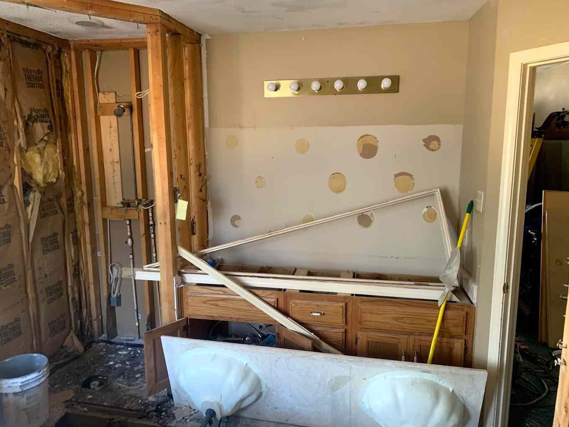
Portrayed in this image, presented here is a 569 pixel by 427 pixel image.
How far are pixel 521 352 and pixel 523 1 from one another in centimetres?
264

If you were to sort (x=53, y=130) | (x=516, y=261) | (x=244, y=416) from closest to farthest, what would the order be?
1. (x=516, y=261)
2. (x=244, y=416)
3. (x=53, y=130)

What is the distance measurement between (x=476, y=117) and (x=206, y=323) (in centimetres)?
226

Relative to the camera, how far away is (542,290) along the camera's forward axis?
343 centimetres

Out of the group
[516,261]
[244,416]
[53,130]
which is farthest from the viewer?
[53,130]

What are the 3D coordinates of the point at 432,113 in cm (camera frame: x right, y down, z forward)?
(97, -66, 264)

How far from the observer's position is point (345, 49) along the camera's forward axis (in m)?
2.69

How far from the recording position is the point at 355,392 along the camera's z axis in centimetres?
221

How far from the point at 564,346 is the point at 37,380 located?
2.58 metres

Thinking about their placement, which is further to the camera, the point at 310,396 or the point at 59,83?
the point at 59,83

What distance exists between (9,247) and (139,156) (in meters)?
1.06

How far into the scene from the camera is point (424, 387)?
2.07m

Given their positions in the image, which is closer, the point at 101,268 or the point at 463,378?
the point at 463,378

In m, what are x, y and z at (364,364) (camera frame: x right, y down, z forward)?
(0.43, 0.81, 2.17)

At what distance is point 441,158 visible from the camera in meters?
2.67

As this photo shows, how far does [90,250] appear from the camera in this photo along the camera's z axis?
10.8 ft

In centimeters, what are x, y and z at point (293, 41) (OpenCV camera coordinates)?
(6, -117, 275)

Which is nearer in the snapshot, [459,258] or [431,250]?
[459,258]

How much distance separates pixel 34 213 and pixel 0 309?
668 millimetres

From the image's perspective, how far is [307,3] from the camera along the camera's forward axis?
7.29ft

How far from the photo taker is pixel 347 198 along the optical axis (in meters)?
2.84

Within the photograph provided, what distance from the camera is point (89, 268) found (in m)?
3.30

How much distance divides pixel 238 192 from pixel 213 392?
1.37 meters
